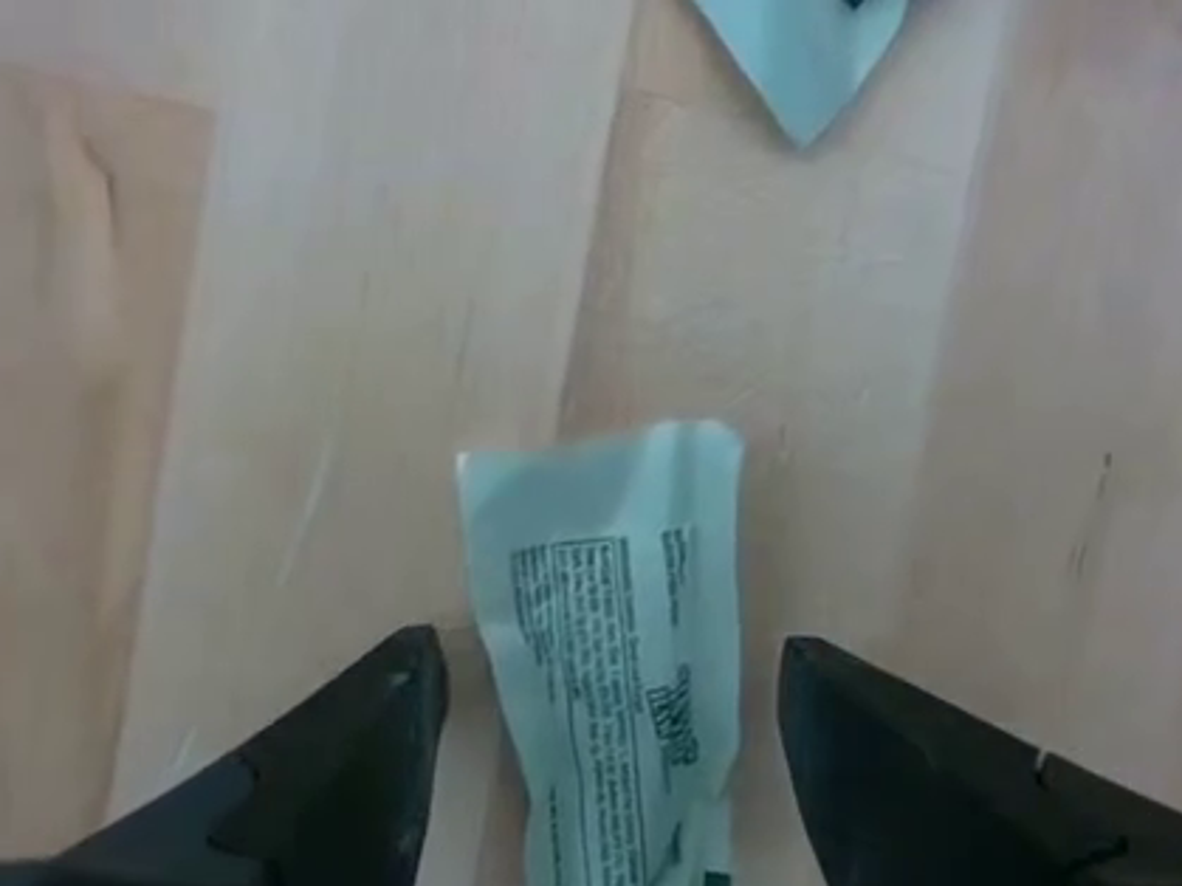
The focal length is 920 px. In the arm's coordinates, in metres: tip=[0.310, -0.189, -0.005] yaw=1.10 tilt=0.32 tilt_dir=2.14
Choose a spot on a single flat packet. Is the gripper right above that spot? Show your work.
Single flat packet: at (619, 678)
Where the gripper would land: (611, 675)
Error right in the image ≈ -0.003 m
Error up in the image ≈ 0.004 m
Image right, in the arm's axes = (cos(yaw), sin(yaw)) = (cos(1.10), sin(1.10)) = (0.454, 0.891)
Image up, in the arm's axes = (-sin(yaw), cos(yaw)) = (-0.891, 0.454)
Move = error right * image right + error up * image up = -0.003 * (0.454, 0.891) + 0.004 * (-0.891, 0.454) = (-0.005, -0.001) m
New position = tip + move = (0.310, -0.189) + (-0.005, -0.001) = (0.305, -0.190) m
Distance to move = sqrt((-0.005)^2 + (-0.001)^2) = 0.005 m
Lined up (within 0.02 m)? 0.005 < 0.02, so yes
